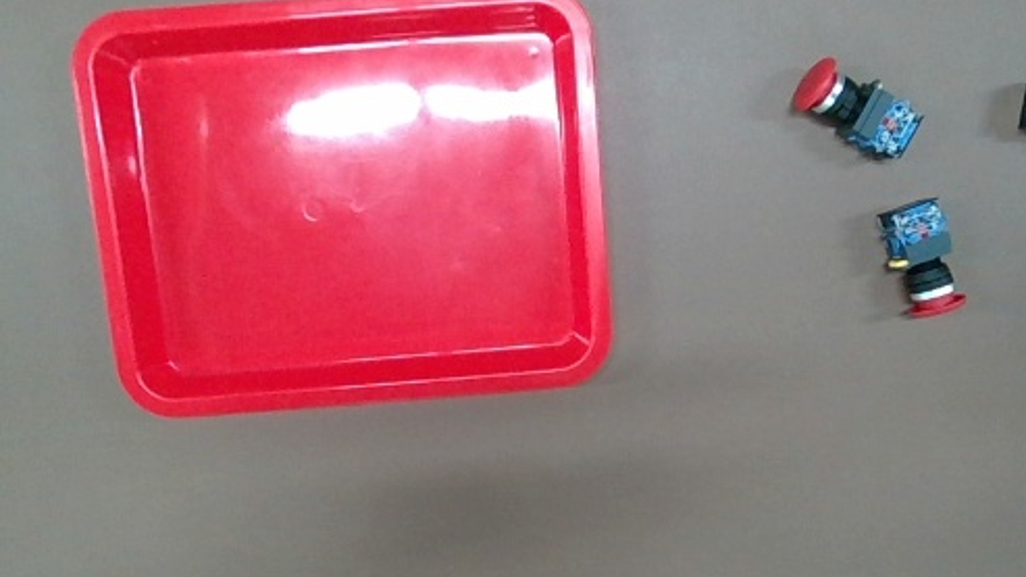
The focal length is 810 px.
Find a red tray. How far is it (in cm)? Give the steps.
Pixel: (346, 194)
Endpoints: (94, 218), (603, 182)
Size in pixels = √((603 − 94)² + (218 − 182)²) = 510 px
Actual size ≈ 33.1 cm
Distance = focal length × actual size / size in pixels = 810 × 33.1 / 510 = 52.6 cm
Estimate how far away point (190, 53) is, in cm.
52.9
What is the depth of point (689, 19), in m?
0.545
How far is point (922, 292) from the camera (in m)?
0.553
